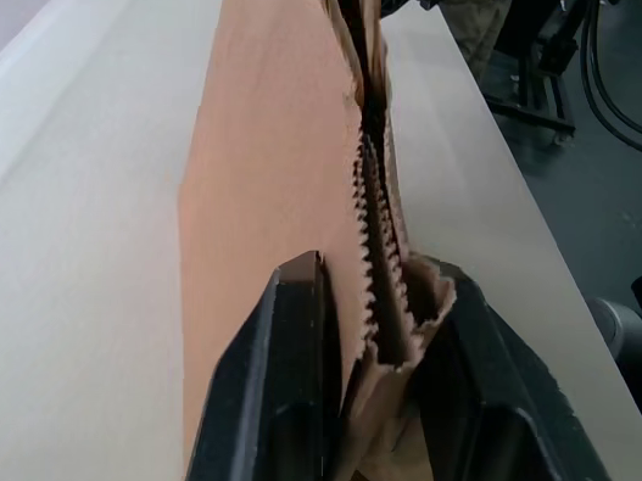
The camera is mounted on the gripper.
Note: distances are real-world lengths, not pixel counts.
dist pixel [619, 395] to pixel [140, 241]:
9.5 inches
Euclidean pixel [407, 261]–pixel [137, 295]:
7.0 inches
pixel [619, 395] z-depth:
8.6 inches
pixel [140, 241] camera range:
9.4 inches
